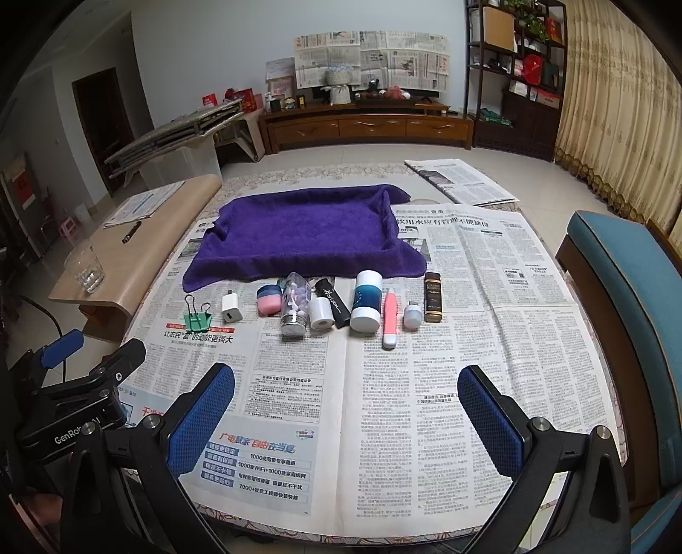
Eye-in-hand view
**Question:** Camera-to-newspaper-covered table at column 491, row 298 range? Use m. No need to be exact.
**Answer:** 0.33m

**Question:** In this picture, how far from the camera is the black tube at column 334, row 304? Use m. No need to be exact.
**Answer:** 0.34m

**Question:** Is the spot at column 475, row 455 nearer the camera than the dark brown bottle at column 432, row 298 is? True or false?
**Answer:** true

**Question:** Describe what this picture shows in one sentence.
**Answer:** An open gripper with blue pads faces a newspaper-covered table in a living room, where a row of small bottles and other items sits in front of a purple cloth.

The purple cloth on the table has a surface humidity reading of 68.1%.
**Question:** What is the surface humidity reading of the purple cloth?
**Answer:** The purple cloth's surface humidity reading is 68.1%.

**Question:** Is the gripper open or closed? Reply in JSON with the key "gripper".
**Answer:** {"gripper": "open"}

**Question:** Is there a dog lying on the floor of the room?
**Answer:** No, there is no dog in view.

